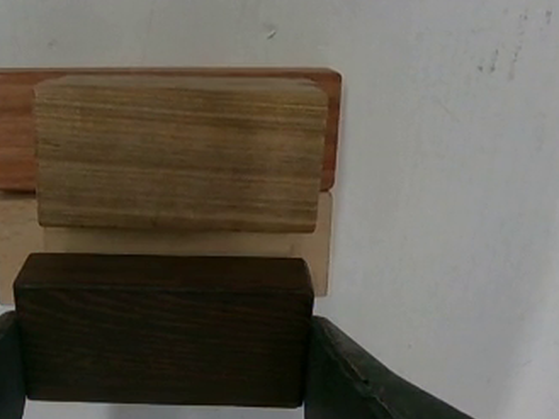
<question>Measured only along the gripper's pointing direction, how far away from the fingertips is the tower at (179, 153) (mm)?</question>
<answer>21 millimeters</answer>
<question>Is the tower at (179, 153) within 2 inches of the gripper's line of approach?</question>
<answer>yes</answer>
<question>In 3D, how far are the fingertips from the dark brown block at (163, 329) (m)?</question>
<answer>0.014 meters</answer>
